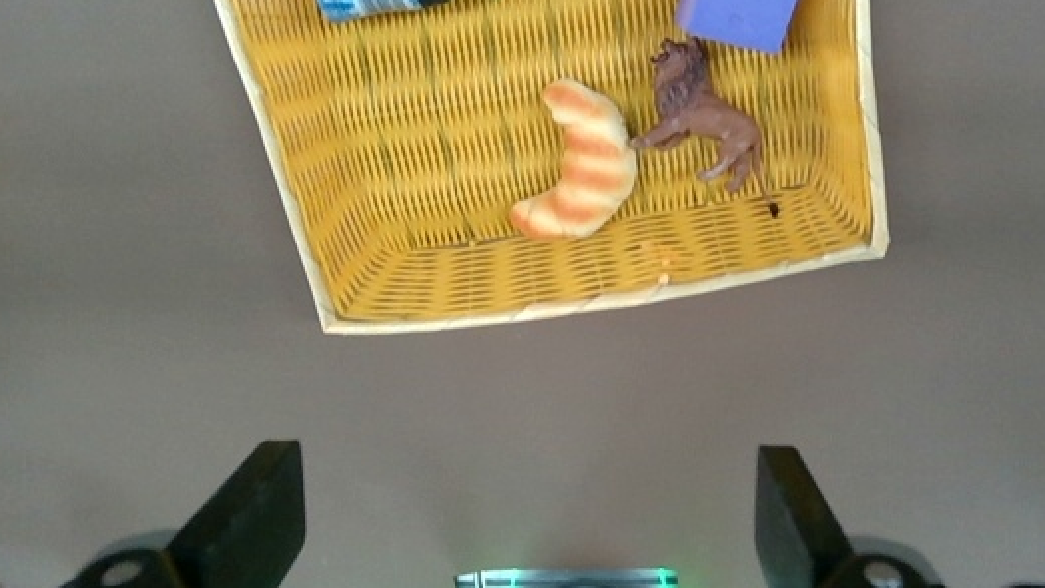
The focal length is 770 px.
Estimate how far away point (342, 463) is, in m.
0.64
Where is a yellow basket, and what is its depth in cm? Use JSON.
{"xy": [405, 120], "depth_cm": 54.8}
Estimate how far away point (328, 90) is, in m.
0.54
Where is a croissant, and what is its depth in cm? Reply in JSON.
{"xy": [599, 164], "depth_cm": 51.4}
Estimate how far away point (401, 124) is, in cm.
54.9
